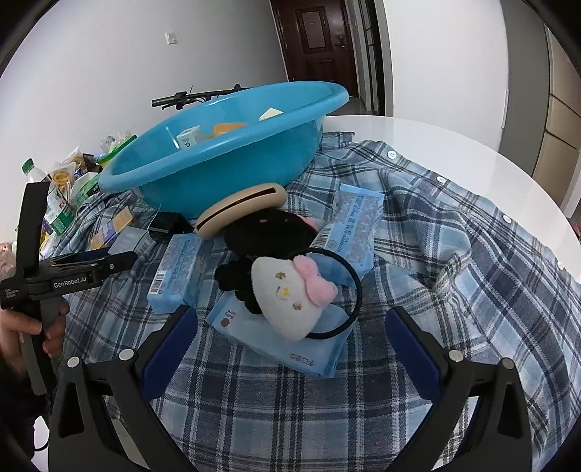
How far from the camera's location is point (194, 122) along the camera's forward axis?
1.182ft

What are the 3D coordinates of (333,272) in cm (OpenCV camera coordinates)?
(2.8, 1.9, 14.1)

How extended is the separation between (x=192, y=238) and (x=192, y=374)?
0.390 feet

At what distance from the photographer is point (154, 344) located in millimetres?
68

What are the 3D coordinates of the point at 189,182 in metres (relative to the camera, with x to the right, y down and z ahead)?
(-0.086, -0.051, 0.173)

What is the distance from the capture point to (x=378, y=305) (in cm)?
13.2

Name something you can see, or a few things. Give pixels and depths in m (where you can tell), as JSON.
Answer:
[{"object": "round white table", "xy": [472, 145]}, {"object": "blue plaid shirt", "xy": [453, 254], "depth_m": 0.119}]

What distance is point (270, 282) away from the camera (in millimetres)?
107

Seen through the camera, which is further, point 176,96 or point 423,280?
point 176,96

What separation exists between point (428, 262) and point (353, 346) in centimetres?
7.8

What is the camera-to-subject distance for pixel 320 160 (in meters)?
0.283

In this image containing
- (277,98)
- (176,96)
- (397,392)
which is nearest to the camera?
(397,392)

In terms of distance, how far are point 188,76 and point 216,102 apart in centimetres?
117.6

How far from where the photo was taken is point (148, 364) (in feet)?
0.190

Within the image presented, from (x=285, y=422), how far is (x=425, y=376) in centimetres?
8.4

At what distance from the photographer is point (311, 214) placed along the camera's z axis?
212 millimetres

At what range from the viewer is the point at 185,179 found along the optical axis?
16.9 centimetres

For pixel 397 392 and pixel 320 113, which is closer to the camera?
pixel 397 392
